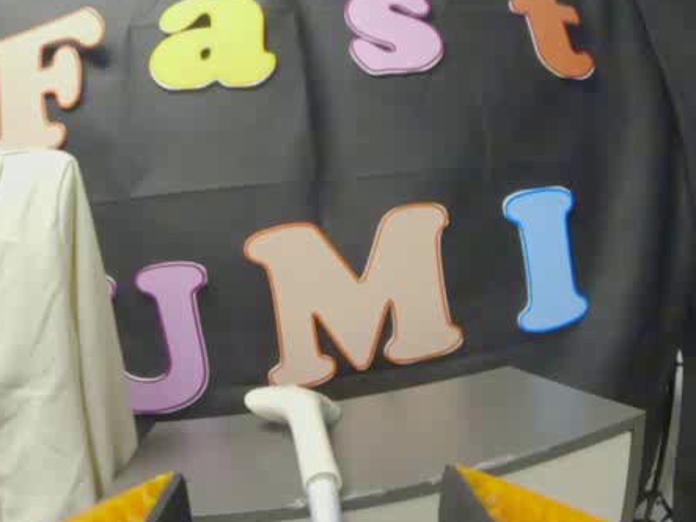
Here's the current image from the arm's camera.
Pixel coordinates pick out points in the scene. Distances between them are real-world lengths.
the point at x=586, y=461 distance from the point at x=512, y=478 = 85 mm
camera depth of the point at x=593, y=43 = 930 mm
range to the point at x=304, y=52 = 854 mm
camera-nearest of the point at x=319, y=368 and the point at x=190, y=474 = the point at x=190, y=474
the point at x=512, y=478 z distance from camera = 412 mm
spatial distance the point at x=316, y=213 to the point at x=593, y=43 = 763 mm
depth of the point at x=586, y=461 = 425 mm
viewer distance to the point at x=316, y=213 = 838 mm
